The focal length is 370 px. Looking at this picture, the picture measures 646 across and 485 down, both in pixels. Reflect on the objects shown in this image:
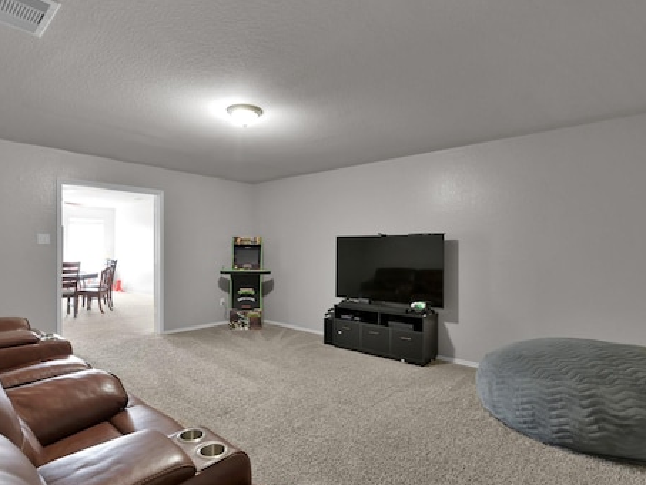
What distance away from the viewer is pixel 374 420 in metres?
2.83

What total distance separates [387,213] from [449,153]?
1043 millimetres

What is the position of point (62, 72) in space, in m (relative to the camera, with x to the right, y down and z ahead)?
(-1.81, -1.17, 2.48)

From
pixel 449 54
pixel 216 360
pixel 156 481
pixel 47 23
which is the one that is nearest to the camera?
pixel 156 481

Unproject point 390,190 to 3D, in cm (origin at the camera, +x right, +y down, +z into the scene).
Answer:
(86, -68, 505)

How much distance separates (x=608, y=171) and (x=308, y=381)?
3369 mm

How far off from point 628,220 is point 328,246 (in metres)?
3.37

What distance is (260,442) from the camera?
242 cm

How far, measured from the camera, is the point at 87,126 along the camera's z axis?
354 cm

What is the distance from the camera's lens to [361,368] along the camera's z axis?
4.05m

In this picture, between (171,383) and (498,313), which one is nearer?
(171,383)

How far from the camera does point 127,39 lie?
2.14 metres

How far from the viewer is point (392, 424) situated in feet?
9.13

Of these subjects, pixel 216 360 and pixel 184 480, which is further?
pixel 216 360

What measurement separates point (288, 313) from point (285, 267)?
0.76 metres

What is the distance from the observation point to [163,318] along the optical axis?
535cm

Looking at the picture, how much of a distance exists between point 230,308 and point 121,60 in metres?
4.53

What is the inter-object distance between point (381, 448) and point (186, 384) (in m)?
1.92

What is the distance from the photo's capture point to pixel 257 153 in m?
4.66

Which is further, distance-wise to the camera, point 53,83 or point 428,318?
point 428,318

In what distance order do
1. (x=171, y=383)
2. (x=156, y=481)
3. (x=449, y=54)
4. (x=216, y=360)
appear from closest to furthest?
(x=156, y=481)
(x=449, y=54)
(x=171, y=383)
(x=216, y=360)

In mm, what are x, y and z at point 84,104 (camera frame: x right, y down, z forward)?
(-2011, -1155, 3028)

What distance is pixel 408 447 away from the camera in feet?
8.09
